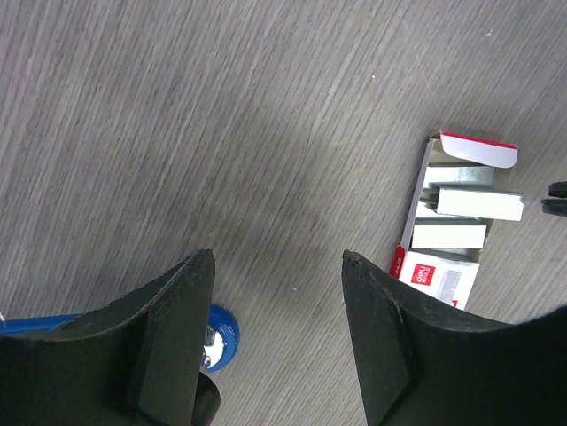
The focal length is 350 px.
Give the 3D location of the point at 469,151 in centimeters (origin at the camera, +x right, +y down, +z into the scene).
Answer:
(8.0, -2.8, 15.0)

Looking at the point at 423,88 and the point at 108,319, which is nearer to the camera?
the point at 108,319

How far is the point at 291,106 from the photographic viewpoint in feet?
0.503

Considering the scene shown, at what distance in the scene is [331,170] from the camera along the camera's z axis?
0.162 metres

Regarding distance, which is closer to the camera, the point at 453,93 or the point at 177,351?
the point at 177,351

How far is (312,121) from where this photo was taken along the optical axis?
0.156 metres

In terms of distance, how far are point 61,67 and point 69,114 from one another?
0.019m

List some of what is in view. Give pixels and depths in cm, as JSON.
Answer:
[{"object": "box", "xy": [438, 270], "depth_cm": 16.5}]

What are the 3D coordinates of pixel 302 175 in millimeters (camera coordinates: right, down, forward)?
(8, -18, 162)

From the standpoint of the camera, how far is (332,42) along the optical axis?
0.484ft

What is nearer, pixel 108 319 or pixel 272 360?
pixel 108 319

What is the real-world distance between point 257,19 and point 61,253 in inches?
5.49

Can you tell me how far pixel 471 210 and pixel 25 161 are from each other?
0.202m

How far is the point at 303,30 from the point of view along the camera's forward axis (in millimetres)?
146

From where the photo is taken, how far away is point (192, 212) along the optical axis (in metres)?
0.163

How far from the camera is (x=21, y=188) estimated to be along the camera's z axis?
6.13 inches

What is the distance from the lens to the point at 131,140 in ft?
0.503

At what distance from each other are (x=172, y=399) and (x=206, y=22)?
0.139m
